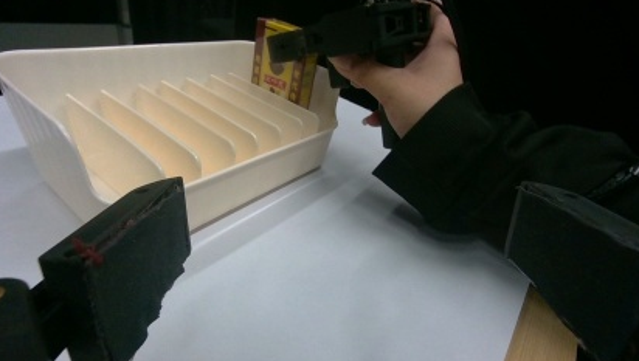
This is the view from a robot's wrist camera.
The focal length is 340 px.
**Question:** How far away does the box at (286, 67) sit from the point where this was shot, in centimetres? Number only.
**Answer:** 31.5

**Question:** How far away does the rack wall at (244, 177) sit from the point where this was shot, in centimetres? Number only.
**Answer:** 24.8

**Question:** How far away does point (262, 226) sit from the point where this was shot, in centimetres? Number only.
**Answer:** 26.3

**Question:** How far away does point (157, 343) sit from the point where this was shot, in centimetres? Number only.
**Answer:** 17.4

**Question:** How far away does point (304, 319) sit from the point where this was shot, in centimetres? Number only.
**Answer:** 20.3

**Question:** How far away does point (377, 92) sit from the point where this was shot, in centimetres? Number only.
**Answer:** 25.3

